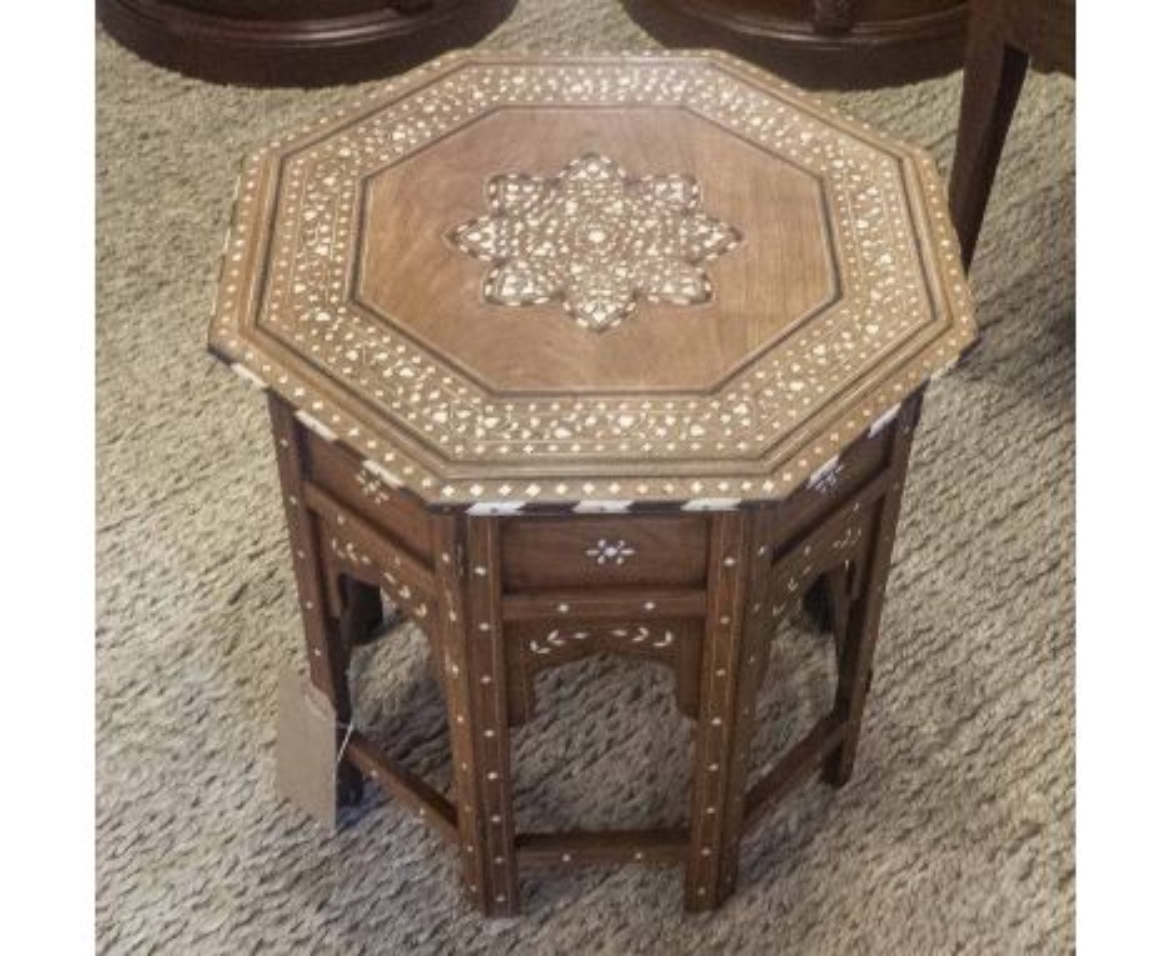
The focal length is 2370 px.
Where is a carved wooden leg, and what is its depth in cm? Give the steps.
Pixel: (314, 591)
Edges: (273, 396), (354, 802)
Size in the image = sqrt((354 - 273)^2 + (802 - 396)^2) = 414 px
True size: about 30.0 cm
Distance from the camera = focal length * true size / size in the image = 2370 * 30.0 / 414 = 171.7 cm
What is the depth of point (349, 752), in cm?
182.8
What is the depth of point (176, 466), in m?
2.159
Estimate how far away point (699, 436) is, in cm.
146.6
